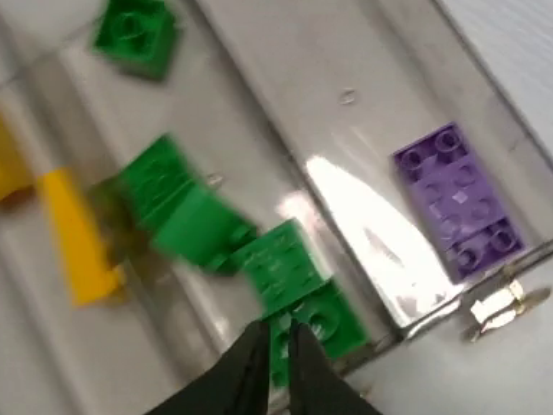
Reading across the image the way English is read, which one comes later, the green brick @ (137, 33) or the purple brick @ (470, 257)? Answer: the purple brick
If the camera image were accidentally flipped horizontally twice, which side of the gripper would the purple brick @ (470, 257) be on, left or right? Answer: right
